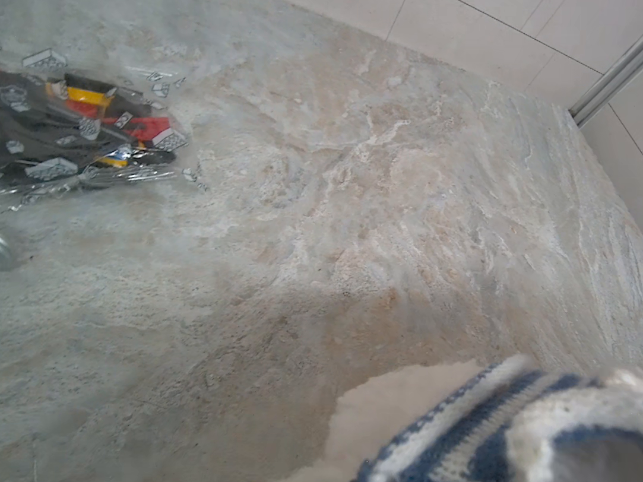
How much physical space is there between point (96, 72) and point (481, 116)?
48.3 centimetres

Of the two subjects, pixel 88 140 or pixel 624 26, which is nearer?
pixel 88 140

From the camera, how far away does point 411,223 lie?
39.9 centimetres

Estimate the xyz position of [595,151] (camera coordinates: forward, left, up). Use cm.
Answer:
(75.6, -55.7, 16.7)

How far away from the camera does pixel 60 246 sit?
10.43 inches

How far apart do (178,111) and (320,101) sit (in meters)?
0.152

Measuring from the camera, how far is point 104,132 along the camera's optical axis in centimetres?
29.0

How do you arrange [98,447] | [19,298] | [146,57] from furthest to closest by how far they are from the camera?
[146,57] → [19,298] → [98,447]

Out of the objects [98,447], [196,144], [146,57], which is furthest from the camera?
[146,57]

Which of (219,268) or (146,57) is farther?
(146,57)

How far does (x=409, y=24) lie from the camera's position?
1.983 feet

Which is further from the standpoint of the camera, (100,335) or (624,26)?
(624,26)

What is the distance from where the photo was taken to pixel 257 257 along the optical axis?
312 mm

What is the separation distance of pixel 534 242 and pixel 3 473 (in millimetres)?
505

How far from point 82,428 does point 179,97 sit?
0.834 feet

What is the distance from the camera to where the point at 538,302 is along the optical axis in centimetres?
41.3

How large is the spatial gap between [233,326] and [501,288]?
11.04 inches

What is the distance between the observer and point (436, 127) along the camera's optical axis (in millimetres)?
516

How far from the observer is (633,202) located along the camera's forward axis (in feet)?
2.237

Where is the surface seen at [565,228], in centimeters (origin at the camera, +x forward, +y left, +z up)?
(52.0, -34.2, 1.4)

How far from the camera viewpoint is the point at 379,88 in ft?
1.669

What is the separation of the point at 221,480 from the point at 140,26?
0.368m

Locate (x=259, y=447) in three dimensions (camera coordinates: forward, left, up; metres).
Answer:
(0.241, 0.037, -0.118)
